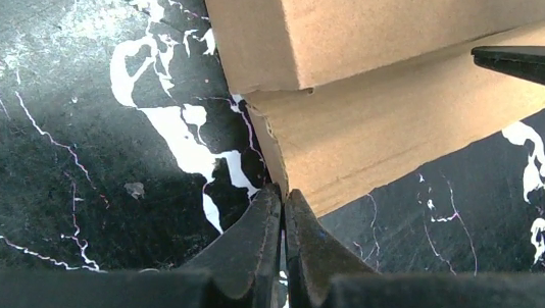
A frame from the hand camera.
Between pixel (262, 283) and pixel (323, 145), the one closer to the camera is pixel (262, 283).
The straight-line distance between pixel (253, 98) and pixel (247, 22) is 0.034 metres.
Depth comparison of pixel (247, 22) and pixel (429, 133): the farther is pixel (429, 133).
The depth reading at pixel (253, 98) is 0.149 metres.
